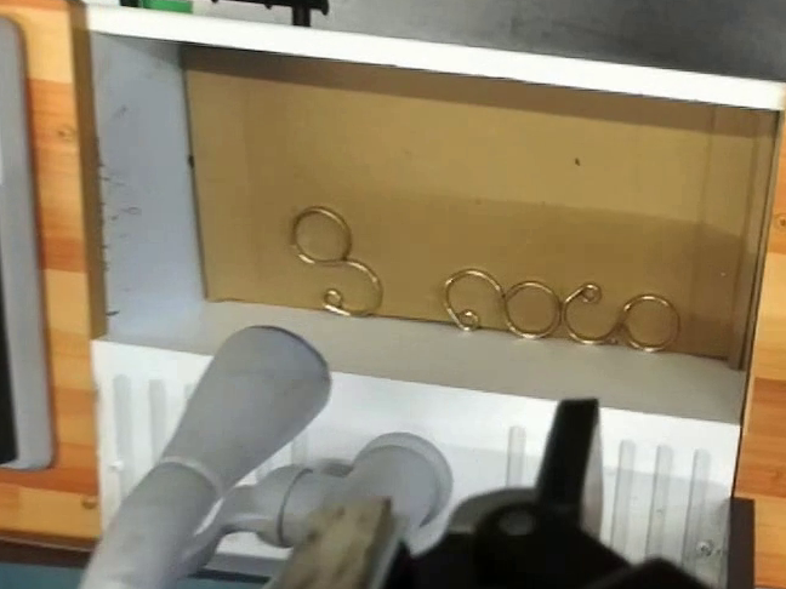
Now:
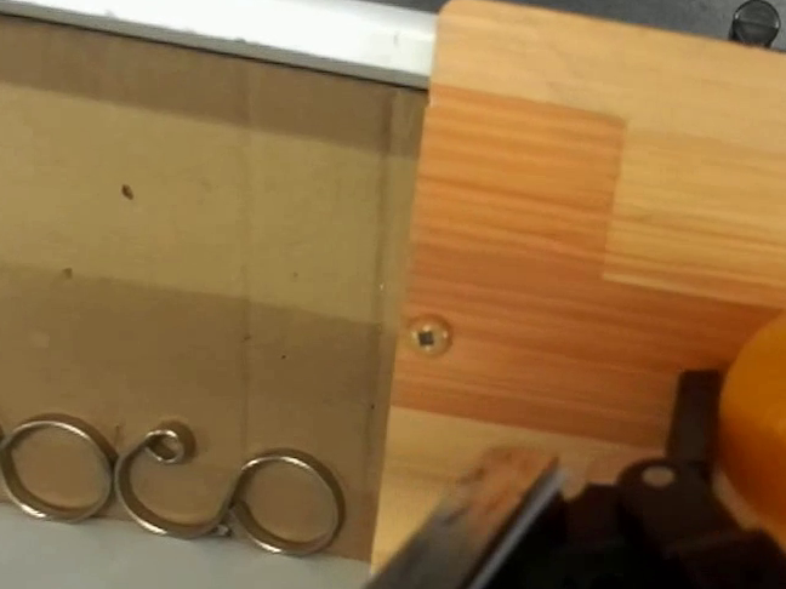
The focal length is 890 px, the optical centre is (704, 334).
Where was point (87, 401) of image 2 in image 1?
[547, 273]
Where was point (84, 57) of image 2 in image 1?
[549, 91]
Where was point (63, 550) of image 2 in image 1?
[548, 348]
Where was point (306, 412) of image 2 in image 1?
[662, 273]
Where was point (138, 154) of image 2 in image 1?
[577, 140]
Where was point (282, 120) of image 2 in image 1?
[651, 118]
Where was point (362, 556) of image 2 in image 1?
[690, 350]
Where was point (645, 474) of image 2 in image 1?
on the gripper
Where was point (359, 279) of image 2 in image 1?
[690, 200]
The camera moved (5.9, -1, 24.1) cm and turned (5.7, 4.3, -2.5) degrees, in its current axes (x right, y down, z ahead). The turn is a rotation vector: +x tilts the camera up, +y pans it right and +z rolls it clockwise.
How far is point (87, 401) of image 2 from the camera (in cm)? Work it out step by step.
In image 1: (547, 273)
Lens distortion: small
With the camera's turn undone = (547, 273) rotated by (-5.7, -4.3, 2.5) degrees = (478, 353)
Parallax in x = 478 - 87 = 391 px
Pixels from centre = 478 - 704 = -226 px
Depth = (focal length × move right - pixels from centre × move ahead) / parallax = (890 × 5.9 - (-226) × 24.1) / 391 = (5251 - (-5446.6)) / 391 = 10697.6 / 391 = 27.4 cm
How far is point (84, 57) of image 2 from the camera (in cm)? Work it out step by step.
In image 1: (549, 91)
Lens distortion: small
With the camera's turn undone = (549, 91) rotated by (-5.7, -4.3, 2.5) degrees = (492, 173)
Parallax in x = 492 - 84 = 408 px
Pixels from centre = 492 - 704 = -212 px
Depth = (focal length × move right - pixels from centre × move ahead) / parallax = (890 × 5.9 - (-212) × 24.1) / 408 = (5251 - (-5109.2)) / 408 = 10360.2 / 408 = 25.4 cm
